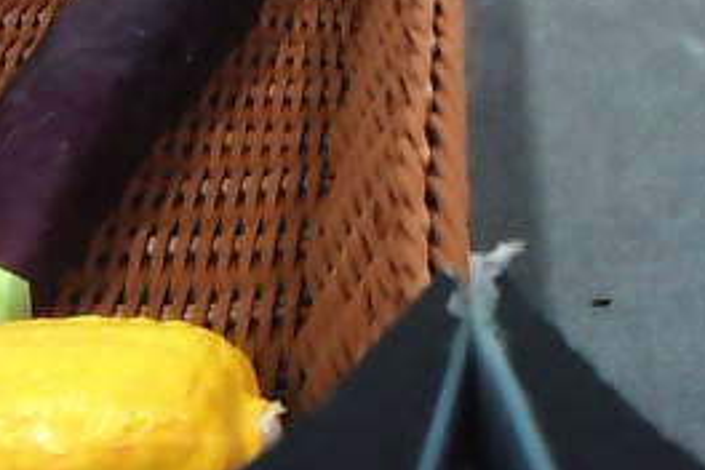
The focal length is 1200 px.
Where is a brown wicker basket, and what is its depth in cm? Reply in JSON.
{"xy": [289, 217], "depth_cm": 31.0}
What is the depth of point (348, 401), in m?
0.10
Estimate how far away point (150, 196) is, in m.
0.32
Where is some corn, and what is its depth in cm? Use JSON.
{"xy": [46, 417], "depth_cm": 20.0}
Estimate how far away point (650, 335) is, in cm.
28.5
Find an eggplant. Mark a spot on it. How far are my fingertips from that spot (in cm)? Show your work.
Where the fingertips would meet: pixel (484, 298), depth ≈ 13.4 cm
Eggplant: pixel (134, 44), depth ≈ 31.0 cm
Forward = object depth - fingertip depth = 31.0 - 13.4 = 17.6 cm
Right of the fingertips ≈ -9.0 cm
Down from the fingertips ≈ -3.1 cm
Distance = √(forward² + right² + down²) = √(17.6² + (-9.0)² + (-3.1)²) = 20.0 cm
